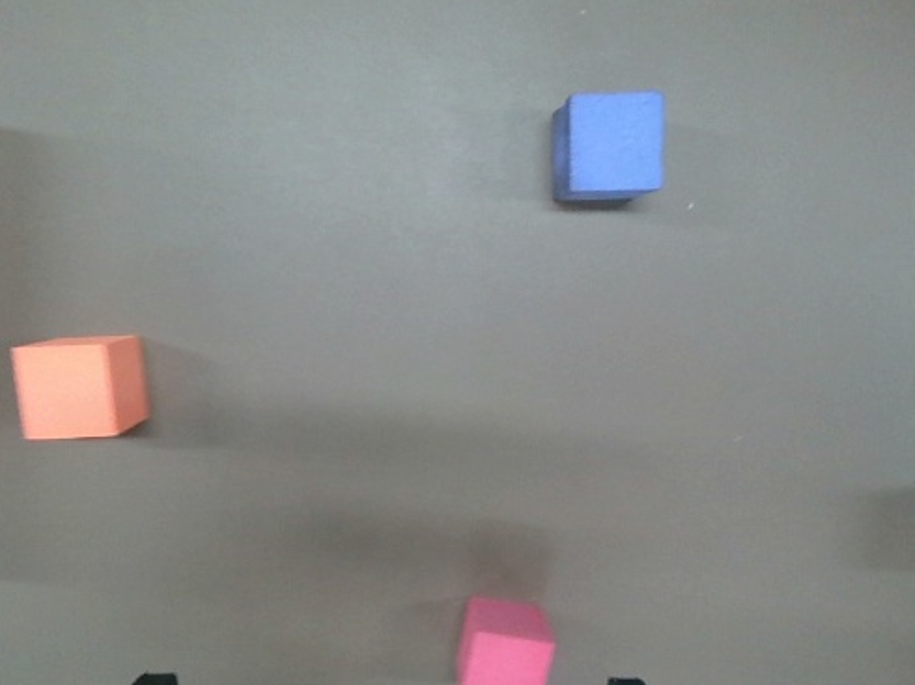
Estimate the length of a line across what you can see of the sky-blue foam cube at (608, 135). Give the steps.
Actual size ~ 6.4 cm
Edge pixels: (608, 94), (608, 200)
Apparent size = 200 - 94 = 106 px
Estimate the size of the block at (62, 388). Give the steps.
Actual size ~ 8.1 cm
Edge pixels: (18, 392), (144, 383)
Apparent size = sqrt((144 - 18)**2 + (392 - 383)**2) = 126 px
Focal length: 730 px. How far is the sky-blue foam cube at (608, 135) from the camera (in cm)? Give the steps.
Distance = focal length * actual size / apparent size = 730 * 6.4 / 106 = 44.1 cm
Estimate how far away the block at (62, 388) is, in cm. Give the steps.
Distance = focal length * actual size / apparent size = 730 * 8.1 / 126 = 46.9 cm
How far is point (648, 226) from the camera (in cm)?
52.1
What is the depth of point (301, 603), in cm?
57.5
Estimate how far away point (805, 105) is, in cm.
50.7
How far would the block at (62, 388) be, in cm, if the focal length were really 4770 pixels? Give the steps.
Distance = focal length * actual size / apparent size = 4770 * 8.1 / 126 = 306.6 cm
